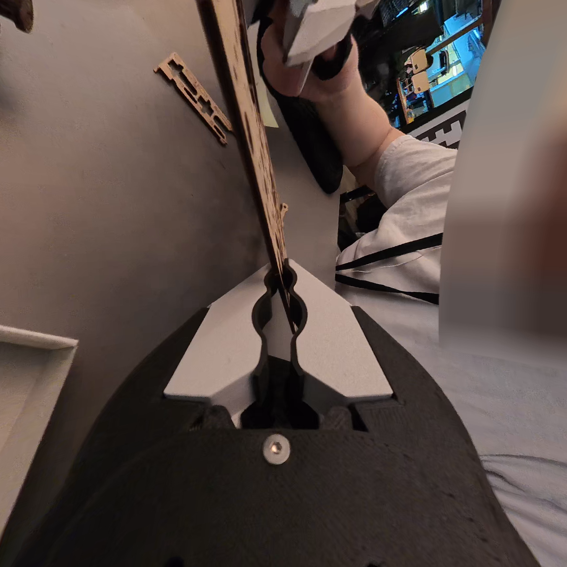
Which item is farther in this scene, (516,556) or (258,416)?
(258,416)

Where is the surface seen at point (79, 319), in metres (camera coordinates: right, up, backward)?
(-0.096, -0.017, -0.112)

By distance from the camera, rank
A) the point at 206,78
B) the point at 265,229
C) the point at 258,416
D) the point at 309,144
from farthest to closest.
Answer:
the point at 309,144, the point at 206,78, the point at 258,416, the point at 265,229

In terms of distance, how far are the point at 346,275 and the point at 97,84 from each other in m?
0.322

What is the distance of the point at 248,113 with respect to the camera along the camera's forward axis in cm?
7.4

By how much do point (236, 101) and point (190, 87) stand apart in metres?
0.189

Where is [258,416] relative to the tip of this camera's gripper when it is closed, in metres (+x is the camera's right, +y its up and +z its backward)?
(-0.017, -0.107, -0.013)

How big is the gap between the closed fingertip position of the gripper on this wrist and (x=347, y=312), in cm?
7.1

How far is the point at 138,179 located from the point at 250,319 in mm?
124

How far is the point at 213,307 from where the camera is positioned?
96 mm

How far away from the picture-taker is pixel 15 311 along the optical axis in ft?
0.315

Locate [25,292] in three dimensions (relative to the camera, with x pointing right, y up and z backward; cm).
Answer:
(-10.7, -0.4, -9.9)

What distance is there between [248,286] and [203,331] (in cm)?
3.1

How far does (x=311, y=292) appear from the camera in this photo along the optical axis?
0.104 metres

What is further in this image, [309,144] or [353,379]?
[309,144]

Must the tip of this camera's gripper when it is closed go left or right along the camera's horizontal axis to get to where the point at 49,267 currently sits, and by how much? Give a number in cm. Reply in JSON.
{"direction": "left", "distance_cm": 10.4}

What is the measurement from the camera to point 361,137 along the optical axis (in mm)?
391

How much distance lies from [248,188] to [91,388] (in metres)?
0.194

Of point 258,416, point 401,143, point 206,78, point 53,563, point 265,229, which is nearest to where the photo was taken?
point 53,563

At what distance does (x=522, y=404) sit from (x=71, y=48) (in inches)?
16.09

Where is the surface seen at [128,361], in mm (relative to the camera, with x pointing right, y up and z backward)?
(-81, -41, -124)

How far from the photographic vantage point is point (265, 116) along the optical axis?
28.5 centimetres

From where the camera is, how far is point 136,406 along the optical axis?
6.2 cm

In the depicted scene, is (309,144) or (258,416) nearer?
(258,416)

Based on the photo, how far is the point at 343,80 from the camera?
244 millimetres

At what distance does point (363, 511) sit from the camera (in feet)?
0.138

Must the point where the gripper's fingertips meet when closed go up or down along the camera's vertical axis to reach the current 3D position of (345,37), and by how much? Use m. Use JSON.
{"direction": "up", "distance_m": 0.174}
